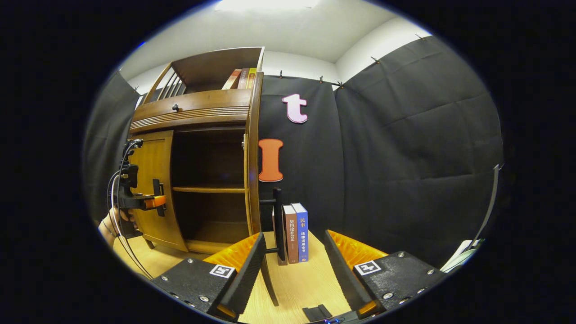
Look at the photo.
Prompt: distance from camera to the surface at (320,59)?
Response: Roughly 182.4 cm.

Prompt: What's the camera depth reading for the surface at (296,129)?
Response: Roughly 101.2 cm.

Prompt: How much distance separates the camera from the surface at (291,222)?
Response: Roughly 46.3 cm.

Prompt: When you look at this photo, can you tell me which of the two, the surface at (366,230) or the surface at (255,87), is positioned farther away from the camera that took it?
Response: The surface at (366,230).

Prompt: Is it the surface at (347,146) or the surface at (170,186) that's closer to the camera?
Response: The surface at (170,186).

